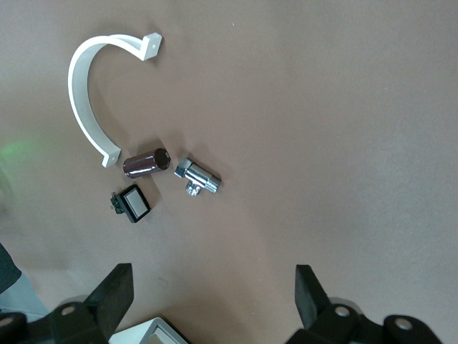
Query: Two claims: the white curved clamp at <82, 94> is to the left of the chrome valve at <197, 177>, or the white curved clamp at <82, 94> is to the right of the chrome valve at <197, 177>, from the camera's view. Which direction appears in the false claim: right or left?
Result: right
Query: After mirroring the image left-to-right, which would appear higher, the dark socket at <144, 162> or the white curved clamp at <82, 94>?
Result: the white curved clamp
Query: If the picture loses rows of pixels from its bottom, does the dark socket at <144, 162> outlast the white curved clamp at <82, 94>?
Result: no
